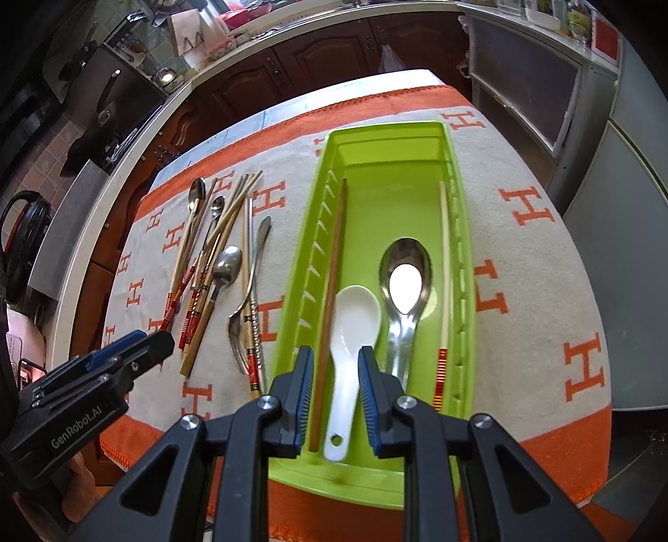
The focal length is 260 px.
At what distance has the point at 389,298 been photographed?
183 millimetres

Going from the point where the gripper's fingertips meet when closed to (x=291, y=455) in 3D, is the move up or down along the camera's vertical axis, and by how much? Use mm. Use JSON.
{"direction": "down", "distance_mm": 17}

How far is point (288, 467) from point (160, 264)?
0.33m

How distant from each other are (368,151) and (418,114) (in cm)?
11.9

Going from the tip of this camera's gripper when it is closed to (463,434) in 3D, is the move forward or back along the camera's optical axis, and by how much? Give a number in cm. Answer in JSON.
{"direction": "back", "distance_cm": 6.3}

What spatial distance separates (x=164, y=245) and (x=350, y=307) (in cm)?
31.9

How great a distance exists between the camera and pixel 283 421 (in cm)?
7.6

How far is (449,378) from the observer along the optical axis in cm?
15.3

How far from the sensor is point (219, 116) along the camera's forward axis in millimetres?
829

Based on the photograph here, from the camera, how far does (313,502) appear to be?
14.4cm

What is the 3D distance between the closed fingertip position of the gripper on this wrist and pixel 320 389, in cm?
6.3

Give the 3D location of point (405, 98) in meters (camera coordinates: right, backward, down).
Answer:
(0.104, -0.292, -0.281)

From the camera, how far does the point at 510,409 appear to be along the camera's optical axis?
0.13 metres

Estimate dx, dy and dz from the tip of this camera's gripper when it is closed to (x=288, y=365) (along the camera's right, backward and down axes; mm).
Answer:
(-31, -29, 14)

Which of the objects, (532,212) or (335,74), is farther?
(335,74)

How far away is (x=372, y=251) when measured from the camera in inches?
8.28

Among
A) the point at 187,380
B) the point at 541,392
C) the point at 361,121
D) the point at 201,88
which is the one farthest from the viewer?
the point at 201,88

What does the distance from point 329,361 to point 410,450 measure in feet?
0.41

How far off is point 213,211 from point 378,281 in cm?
24.2

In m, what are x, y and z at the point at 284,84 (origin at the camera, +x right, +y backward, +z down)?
(-0.196, -0.752, -0.793)

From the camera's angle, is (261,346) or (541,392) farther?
(261,346)

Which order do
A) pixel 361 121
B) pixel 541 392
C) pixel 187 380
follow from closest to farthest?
pixel 541 392
pixel 187 380
pixel 361 121

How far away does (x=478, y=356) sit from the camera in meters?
0.15

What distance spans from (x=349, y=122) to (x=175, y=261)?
30.6 centimetres

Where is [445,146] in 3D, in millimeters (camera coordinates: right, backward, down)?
(100, -189, -128)

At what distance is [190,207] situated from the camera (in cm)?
32.2

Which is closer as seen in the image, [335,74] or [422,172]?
[422,172]
